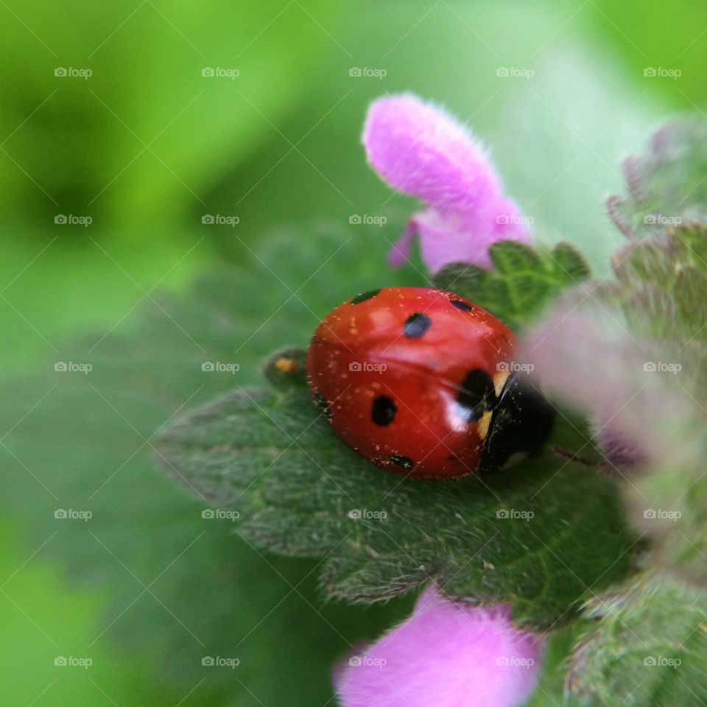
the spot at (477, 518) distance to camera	2.6 cm.
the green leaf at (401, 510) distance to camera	2.6 cm.
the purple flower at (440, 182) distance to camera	2.9 cm.
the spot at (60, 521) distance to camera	3.1 cm.
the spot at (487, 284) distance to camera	2.8 cm.
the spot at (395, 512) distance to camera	2.5 cm.
